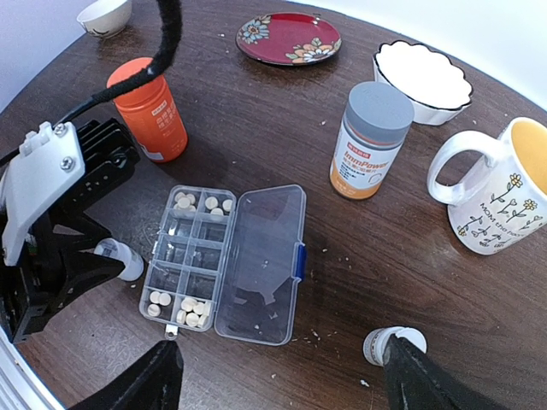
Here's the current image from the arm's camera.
### Camera-to-point at <479, 124> range in millimetres? Answer in a sentence.
From the viewpoint of this photo, the point at <479, 124> is 333mm away.

### In the actual world, the point at <133, 25> is how far from the point at <479, 124> in millimetres? Answer in a sentence.
The real-world distance between the point at <133, 25> and the point at <479, 124> is approximately 647mm.

### How far into the scene is the point at <133, 25>, counting from the camera in millimetres? Answer in a sentence.
Seen from the camera, the point at <133, 25> lies at a depth of 466mm.

### Estimate the distance from the camera to the point at <469, 298>. Use millimetres. Answer in a sentence.
The z-distance from the camera to the point at <469, 298> is 231mm.

### I want the one farther from the camera, the point at <349, 203> or the point at <437, 128>. Answer in a sentence.
Of the point at <349, 203> and the point at <437, 128>, the one farther from the camera is the point at <437, 128>.

### Distance of the point at <120, 335> from the lens in millimetres? Answer in a sentence.
The estimated depth of the point at <120, 335> from the camera is 220mm.

